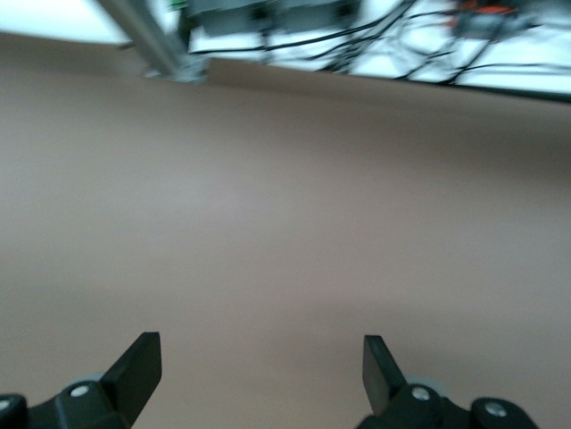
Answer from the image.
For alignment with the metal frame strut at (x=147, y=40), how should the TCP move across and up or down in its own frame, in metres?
The in-plane displacement from the gripper axis to the metal frame strut at (x=147, y=40) amounts to 0.156 m to the left and 0.241 m up.
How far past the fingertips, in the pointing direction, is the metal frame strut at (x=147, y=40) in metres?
The approach depth from the fingertips to the metal frame strut at (x=147, y=40) is about 0.281 m.
